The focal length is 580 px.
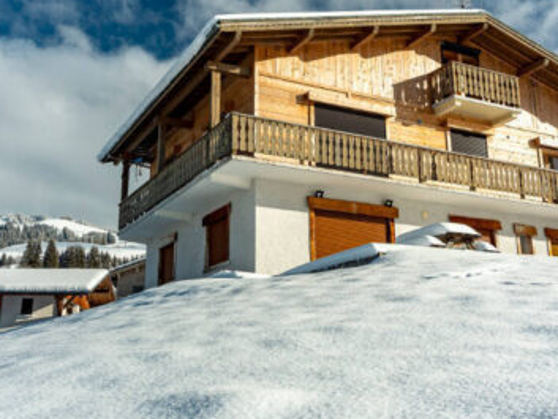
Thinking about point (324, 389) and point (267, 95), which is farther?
point (267, 95)

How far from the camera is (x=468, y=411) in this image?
294 cm

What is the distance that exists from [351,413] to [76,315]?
6746 mm

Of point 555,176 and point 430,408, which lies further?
point 555,176

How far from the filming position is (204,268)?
50.1 ft

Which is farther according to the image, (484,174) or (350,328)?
(484,174)

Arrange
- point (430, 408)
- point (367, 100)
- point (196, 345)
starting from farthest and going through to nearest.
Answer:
1. point (367, 100)
2. point (196, 345)
3. point (430, 408)

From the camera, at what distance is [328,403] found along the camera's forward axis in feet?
10.5

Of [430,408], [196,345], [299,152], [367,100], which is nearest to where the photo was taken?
[430,408]

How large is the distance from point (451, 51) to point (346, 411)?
17.0 m

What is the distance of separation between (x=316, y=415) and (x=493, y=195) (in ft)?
47.4

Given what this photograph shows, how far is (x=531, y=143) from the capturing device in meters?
19.0

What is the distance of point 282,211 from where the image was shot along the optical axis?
44.8 feet

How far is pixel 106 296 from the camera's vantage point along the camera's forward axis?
39.0 m

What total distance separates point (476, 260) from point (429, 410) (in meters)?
5.82

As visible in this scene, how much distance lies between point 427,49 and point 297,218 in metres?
7.46

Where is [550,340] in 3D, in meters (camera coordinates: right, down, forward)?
(1.86, 0.89, 4.10)

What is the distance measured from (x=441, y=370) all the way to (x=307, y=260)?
33.3 feet

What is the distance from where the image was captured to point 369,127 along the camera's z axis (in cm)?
1570

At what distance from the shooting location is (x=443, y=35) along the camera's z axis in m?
17.8

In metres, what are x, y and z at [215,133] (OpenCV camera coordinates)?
(-1.43, -1.72, 12.93)

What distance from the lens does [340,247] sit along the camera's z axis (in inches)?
569

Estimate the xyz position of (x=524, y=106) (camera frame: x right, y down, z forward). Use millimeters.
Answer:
(7981, -3373, 19104)
